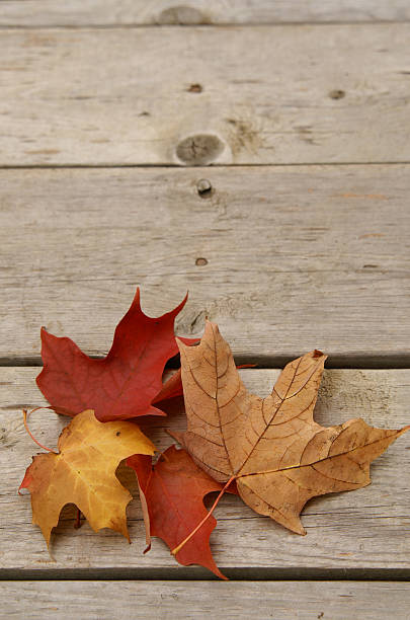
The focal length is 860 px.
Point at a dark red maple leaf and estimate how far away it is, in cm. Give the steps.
Position in the image: (113, 372)
Edges: (43, 392), (194, 341)
Size in the image = sqrt((194 - 43)^2 + (392 - 341)^2) = 159 px
True size: about 10.0 cm
Depth = focal length * true size / size in the image = 860 * 10.0 / 159 = 54.1 cm
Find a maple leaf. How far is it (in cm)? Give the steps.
Position in the image: (271, 433)
Edges: (182, 380), (364, 485)
Size in the image = sqrt((364 - 182)^2 + (485 - 380)^2) = 210 px
True size: about 12.6 cm
Depth = focal length * true size / size in the image = 860 * 12.6 / 210 = 51.6 cm
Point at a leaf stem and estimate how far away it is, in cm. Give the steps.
Position in the image: (205, 518)
Edges: (174, 555), (235, 475)
Size in the image = sqrt((235 - 174)^2 + (555 - 475)^2) = 101 px
True size: about 5.8 cm
Depth = focal length * true size / size in the image = 860 * 5.8 / 101 = 49.4 cm
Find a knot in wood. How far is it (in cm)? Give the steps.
Position in the image: (199, 149)
Edges: (176, 153), (224, 145)
Size in the image = sqrt((224 - 176)^2 + (153 - 145)^2) = 49 px
True size: about 3.8 cm
Depth = focal length * true size / size in the image = 860 * 3.8 / 49 = 66.7 cm
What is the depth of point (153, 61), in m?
0.707
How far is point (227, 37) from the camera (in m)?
0.717
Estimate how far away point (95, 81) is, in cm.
69.9
